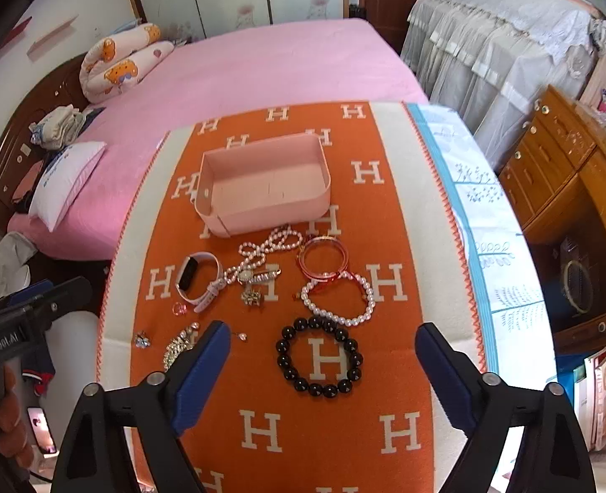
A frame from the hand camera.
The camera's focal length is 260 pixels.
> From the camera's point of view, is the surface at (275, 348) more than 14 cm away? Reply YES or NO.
YES.
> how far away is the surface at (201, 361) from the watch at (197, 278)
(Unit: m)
Around 0.246 m.
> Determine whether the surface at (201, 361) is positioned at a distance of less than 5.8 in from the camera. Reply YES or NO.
YES.
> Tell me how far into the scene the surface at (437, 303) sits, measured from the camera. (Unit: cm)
Around 25.9 cm.
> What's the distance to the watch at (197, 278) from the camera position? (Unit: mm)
Around 308 mm.
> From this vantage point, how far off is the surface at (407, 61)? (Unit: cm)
Around 166.0 cm.
